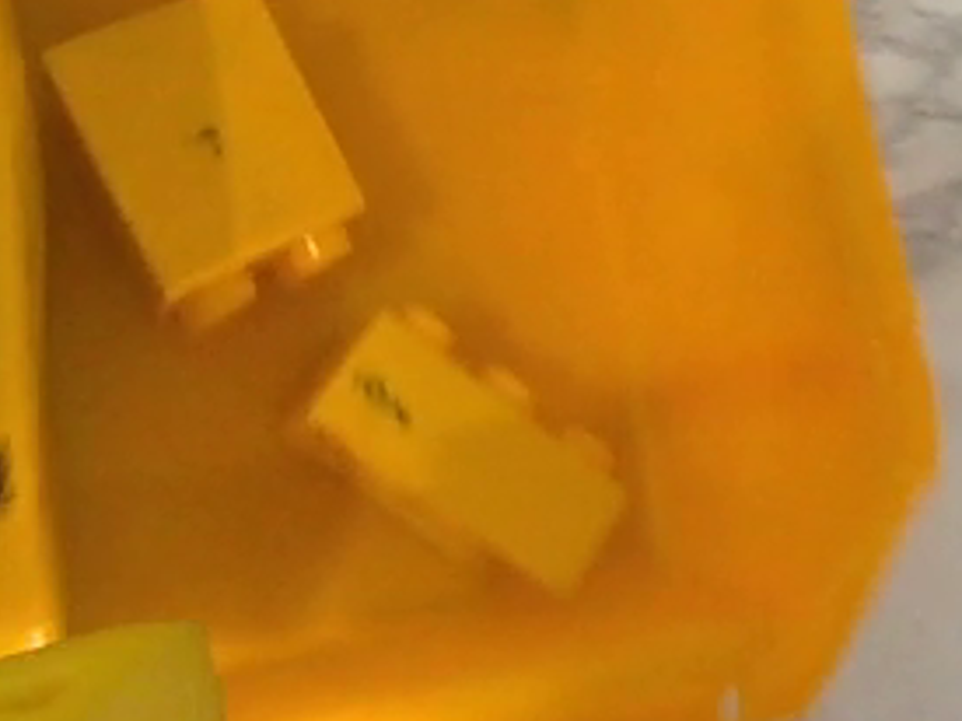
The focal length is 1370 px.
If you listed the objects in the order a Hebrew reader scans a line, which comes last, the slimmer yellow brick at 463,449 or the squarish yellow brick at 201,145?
the squarish yellow brick
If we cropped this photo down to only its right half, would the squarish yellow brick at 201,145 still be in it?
no
